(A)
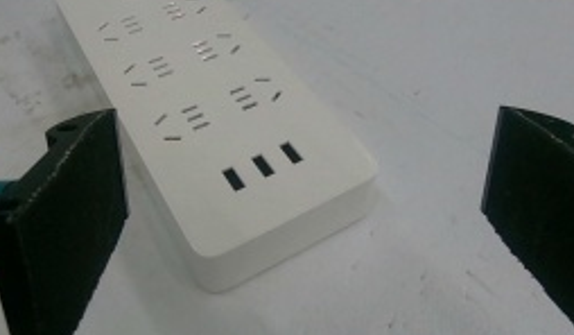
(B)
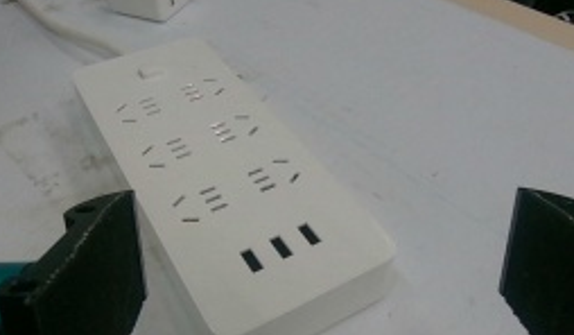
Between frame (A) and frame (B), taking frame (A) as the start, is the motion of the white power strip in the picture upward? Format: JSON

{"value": "no"}

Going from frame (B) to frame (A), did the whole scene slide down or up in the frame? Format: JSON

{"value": "up"}

